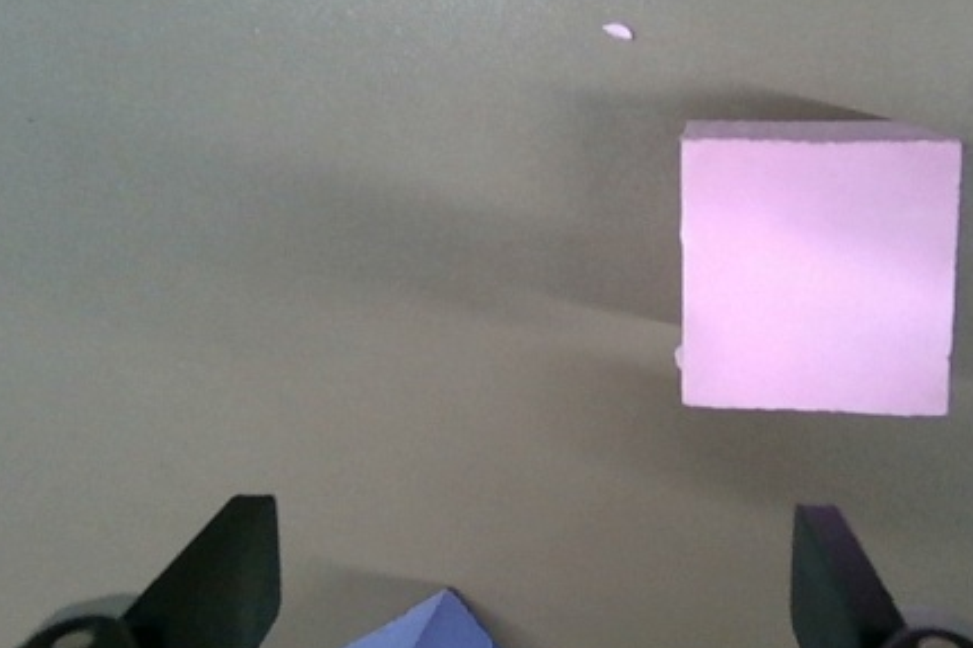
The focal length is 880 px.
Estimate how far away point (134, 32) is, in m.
0.269
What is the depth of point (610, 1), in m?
0.246
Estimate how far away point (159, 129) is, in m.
0.273
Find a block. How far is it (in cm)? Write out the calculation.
Location: (818, 224)
Edges: (682, 264), (953, 270)
Size in pixels = sqrt((953 - 682)**2 + (270 - 264)**2) = 271 px
Real size ~ 5.8 cm
Distance = focal length * real size / size in pixels = 880 * 5.8 / 271 = 18.8 cm
